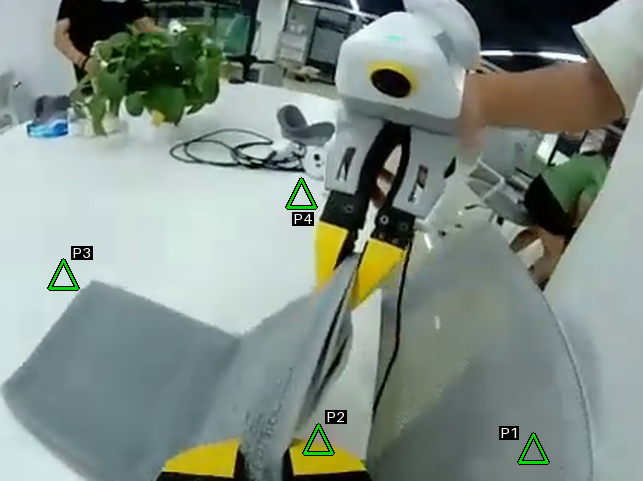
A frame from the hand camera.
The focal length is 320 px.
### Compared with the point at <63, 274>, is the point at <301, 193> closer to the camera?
no

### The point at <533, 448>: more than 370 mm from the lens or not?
no

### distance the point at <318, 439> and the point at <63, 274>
355 mm

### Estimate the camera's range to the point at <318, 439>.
250 mm

